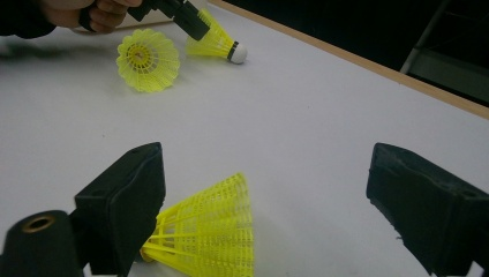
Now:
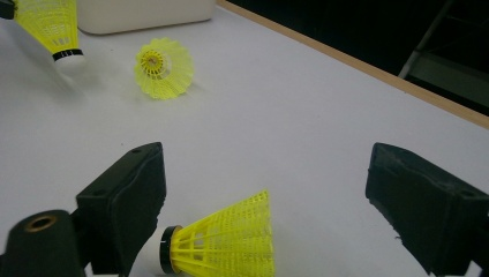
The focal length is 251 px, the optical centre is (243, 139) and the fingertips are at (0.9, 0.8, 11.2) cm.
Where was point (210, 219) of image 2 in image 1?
[181, 204]
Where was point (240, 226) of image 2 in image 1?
[211, 210]
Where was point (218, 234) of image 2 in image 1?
[188, 219]
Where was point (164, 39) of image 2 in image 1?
[147, 31]
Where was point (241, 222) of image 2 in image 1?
[212, 205]
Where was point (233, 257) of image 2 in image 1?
[205, 244]
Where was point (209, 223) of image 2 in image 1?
[179, 207]
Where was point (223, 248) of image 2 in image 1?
[193, 234]
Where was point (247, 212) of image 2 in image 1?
[218, 195]
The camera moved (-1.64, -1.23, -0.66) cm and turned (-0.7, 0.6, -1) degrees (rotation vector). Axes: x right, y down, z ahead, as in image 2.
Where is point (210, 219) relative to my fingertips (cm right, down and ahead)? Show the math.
In image 1: (181, 204)
Lens distortion: small
With the camera's turn undone = (181, 204) rotated by (0.7, -0.6, 1) degrees = (177, 200)
Parallax in x = 177 − 210 = -33 px
Pixels from centre = 177 − 243 = -66 px
Depth = (focal length × move right − pixels from centre × move ahead) / parallax = (251 × (-1.64) − (-66) × (-0.66)) / (-33) = (-411.64 − 43.56) / (-33) = -455.2 / (-33) = 13.8 cm
Right of the camera = (x − centre x) × depth / focal length = (210 − 243) × 13.8 / 251 = -1.8 cm
Down from the camera = (y − centre y) × depth / focal length = (219 − 139) × 13.8 / 251 = 4.4 cm
From the fingertips = (right, down, depth) − fingertips = (-1.8, 4.4, 13.8) − (0.9, 0.8, 11.2) = (-2.7, 3.6, 2.6) cm
If I closed now, would that point be between the fingertips? no
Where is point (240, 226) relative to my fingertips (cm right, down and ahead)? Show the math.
In image 1: (211, 210)
Lens distortion: small
With the camera's turn undone = (211, 210) rotated by (0.7, -0.6, 1) degrees = (207, 206)
Parallax in x = 207 − 240 = -33 px
Pixels from centre = 207 − 243 = -36 px
Depth = (focal length × move right − pixels from centre × move ahead) / parallax = (251 × (-1.64) − (-36) × (-0.66)) / (-33) = (-411.64 − 23.76) / (-33) = -435.4 / (-33) = 13.2 cm
Right of the camera = (x − centre x) × depth / focal length = (240 − 243) × 13.2 / 251 = -0.2 cm
Down from the camera = (y − centre y) × depth / focal length = (226 − 139) × 13.2 / 251 = 4.6 cm
From the fingertips = (right, down, depth) − fingertips = (-0.2, 4.6, 13.2) − (0.9, 0.8, 11.2) = (-1.1, 3.8, 2.0) cm
If I closed now, would that point be between the fingertips? no
